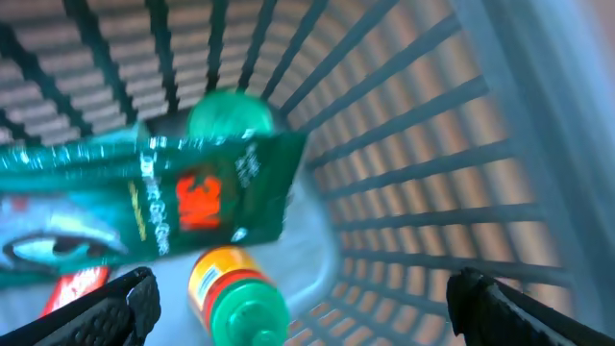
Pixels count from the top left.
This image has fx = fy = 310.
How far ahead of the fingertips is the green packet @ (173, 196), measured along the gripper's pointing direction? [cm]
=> Approx. 11.9 cm.
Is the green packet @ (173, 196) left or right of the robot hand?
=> Left.
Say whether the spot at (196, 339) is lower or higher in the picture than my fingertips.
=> Lower.
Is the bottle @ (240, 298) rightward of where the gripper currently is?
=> No.
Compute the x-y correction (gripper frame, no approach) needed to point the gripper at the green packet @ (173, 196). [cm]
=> Left by 9.5 cm, then down by 3.9 cm.
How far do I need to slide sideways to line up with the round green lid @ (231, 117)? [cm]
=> Left by 5.9 cm.
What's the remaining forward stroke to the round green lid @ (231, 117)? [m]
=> Approx. 0.165 m.
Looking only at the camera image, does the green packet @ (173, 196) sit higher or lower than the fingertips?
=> Higher.
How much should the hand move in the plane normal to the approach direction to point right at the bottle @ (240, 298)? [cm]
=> Left by 3.4 cm, then down by 5.4 cm.
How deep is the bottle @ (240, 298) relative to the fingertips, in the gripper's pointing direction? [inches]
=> Approx. 1.7 in.
